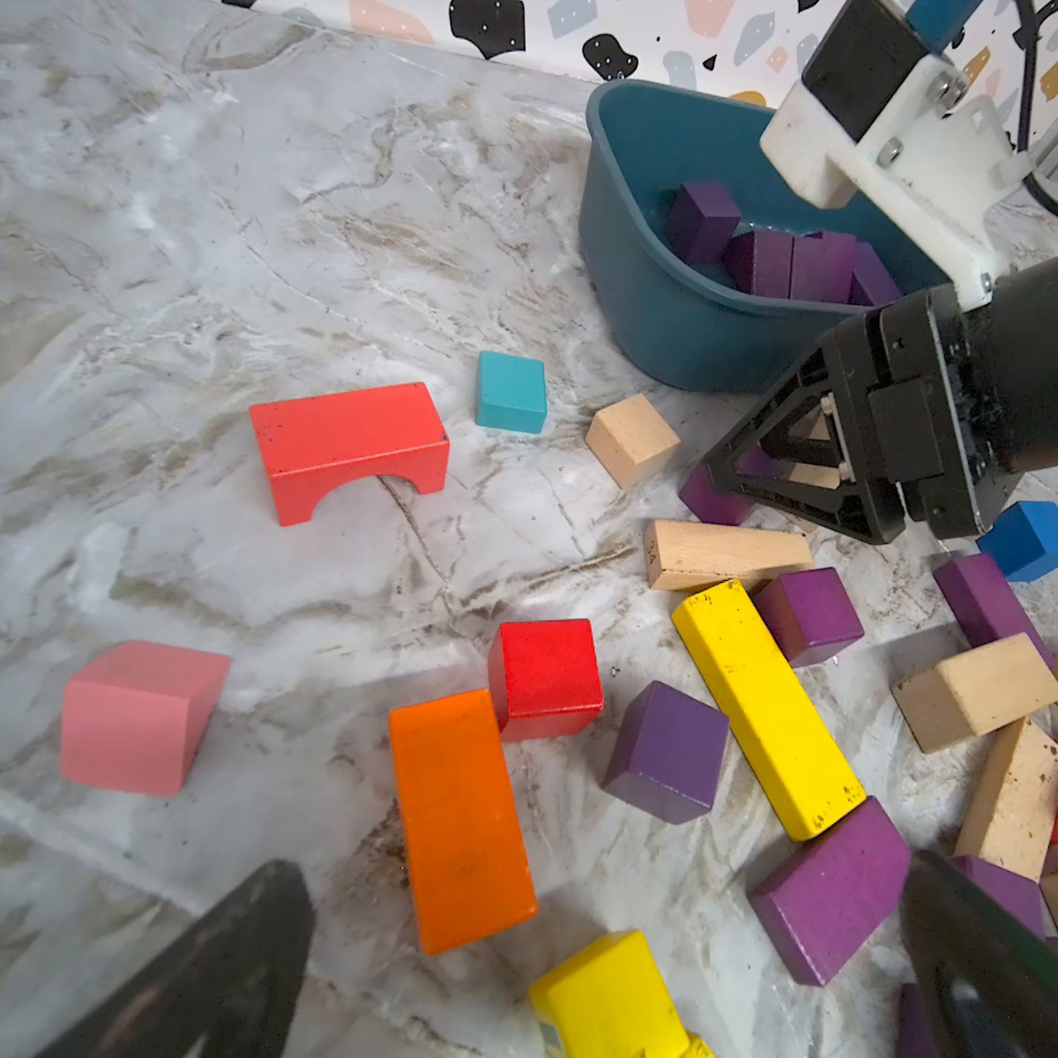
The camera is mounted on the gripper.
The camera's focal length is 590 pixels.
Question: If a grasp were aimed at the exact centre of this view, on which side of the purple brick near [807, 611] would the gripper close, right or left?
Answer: Left

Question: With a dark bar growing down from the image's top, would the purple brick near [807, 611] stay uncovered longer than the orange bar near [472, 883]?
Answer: No

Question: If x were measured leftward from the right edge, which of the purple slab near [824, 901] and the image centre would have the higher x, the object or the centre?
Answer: The centre

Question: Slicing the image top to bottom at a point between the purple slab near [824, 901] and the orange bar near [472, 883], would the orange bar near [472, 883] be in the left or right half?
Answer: Left

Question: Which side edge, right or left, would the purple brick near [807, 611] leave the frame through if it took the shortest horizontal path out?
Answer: Right

